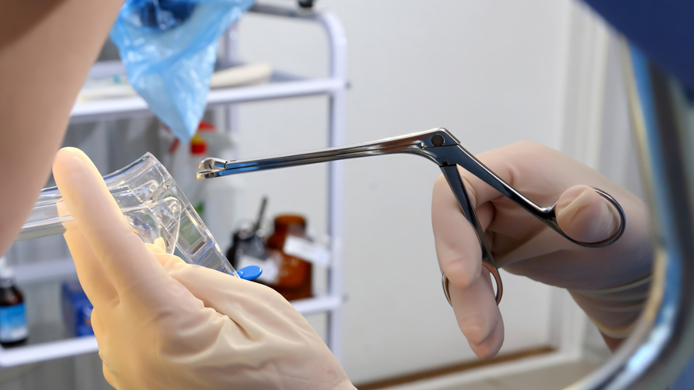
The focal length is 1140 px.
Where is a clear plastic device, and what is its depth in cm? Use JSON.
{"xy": [143, 213], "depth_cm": 54.4}
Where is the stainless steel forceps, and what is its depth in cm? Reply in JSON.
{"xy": [449, 169], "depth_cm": 53.0}
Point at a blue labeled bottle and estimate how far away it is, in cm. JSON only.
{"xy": [7, 306], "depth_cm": 110.8}
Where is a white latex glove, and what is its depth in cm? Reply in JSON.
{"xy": [218, 351], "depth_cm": 47.5}
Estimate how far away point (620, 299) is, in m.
0.626
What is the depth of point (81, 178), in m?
0.475
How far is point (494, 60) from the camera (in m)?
1.531
